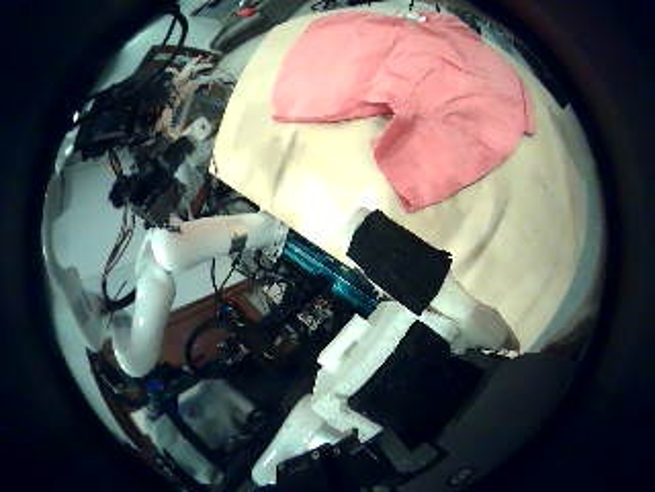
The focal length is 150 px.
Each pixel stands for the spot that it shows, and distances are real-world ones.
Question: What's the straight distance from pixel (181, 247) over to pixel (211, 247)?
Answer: about 6.5 centimetres

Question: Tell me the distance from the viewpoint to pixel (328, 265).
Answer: about 40.1 centimetres

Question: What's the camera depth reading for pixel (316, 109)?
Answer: about 27.1 centimetres

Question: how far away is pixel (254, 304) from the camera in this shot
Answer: about 160.4 centimetres

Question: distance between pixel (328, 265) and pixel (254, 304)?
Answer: about 158.3 centimetres

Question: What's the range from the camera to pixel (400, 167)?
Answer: about 22.5 centimetres

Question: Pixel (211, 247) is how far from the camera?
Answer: about 27.3 centimetres

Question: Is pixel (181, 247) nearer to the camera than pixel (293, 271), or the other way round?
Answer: pixel (181, 247)

